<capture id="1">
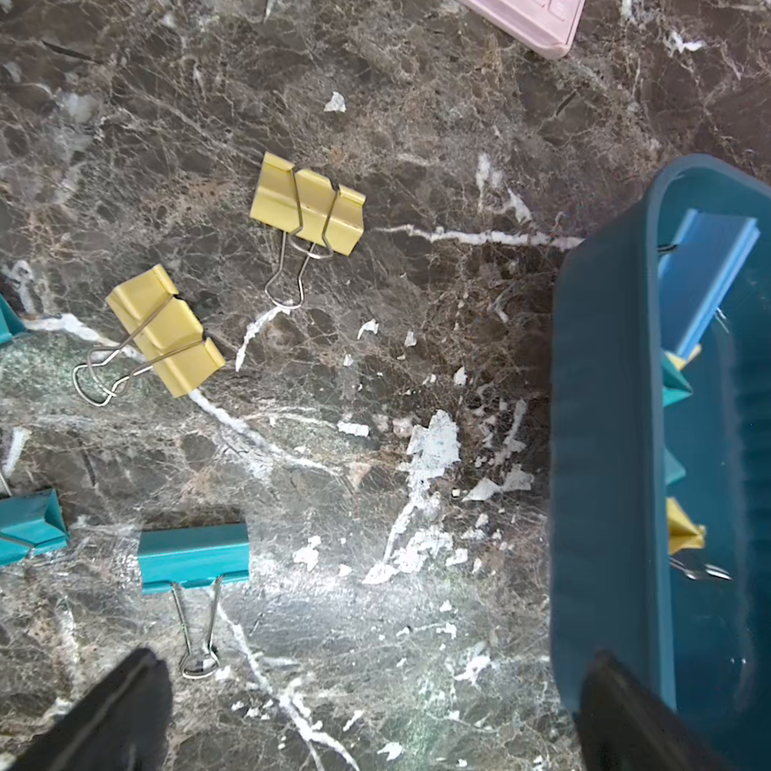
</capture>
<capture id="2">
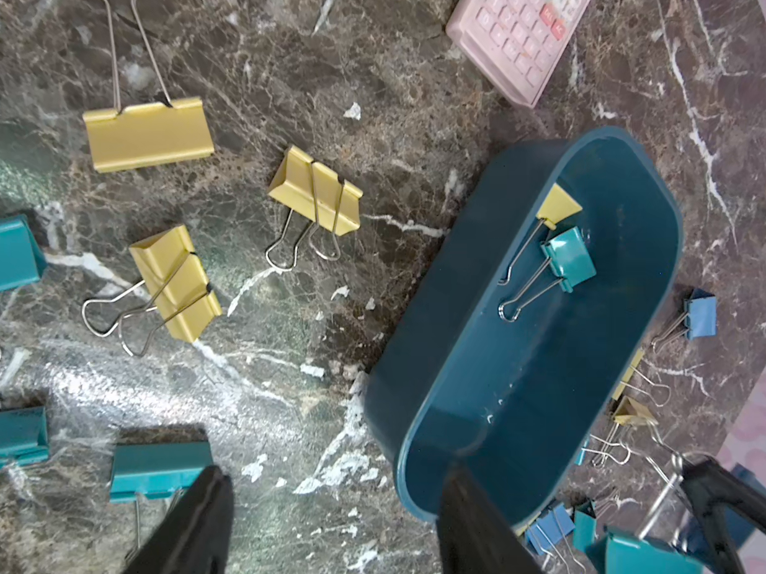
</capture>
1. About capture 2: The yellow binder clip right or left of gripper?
left
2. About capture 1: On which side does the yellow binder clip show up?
left
